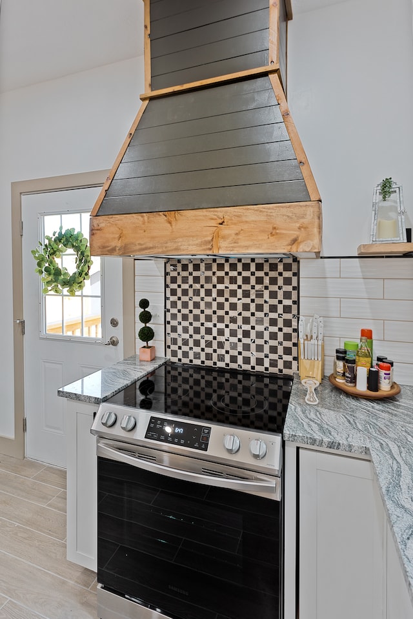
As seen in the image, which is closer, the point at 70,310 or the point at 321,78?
the point at 321,78

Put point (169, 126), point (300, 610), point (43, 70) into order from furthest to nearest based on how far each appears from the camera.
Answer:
point (43, 70) > point (169, 126) > point (300, 610)

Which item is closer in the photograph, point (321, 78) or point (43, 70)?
point (321, 78)

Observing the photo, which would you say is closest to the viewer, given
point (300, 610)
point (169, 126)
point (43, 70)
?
point (300, 610)

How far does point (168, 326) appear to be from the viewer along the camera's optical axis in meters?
2.08

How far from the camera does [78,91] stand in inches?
91.3

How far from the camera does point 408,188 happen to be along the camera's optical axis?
1604 millimetres

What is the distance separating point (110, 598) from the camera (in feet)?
4.71

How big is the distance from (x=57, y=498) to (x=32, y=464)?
51 centimetres

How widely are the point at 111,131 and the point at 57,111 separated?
521 millimetres

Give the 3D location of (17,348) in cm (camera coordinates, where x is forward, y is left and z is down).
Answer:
(262, 147, 30)

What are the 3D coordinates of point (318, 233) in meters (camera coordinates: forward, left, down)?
(1.21, -0.41, -0.28)

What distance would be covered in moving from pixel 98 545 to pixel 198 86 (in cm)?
203

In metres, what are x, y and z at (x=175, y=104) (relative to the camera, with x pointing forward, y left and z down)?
(1.50, 0.14, -0.92)

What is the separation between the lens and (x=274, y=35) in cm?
136

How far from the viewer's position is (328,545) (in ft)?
3.78

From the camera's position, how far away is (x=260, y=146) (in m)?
1.32

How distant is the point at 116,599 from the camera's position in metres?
1.42

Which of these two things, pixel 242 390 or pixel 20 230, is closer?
pixel 242 390

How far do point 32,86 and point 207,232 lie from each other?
7.08ft

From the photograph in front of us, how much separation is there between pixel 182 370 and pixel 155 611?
104cm

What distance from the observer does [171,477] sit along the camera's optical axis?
1.27 metres

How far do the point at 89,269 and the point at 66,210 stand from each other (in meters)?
0.46
